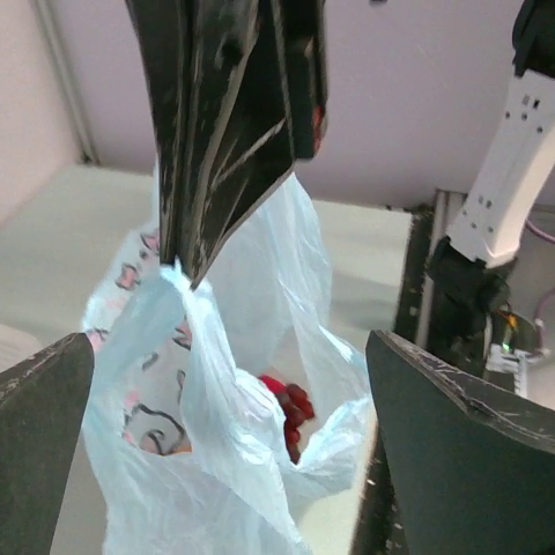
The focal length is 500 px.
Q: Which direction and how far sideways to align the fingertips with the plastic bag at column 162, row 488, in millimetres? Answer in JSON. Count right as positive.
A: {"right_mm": -31}
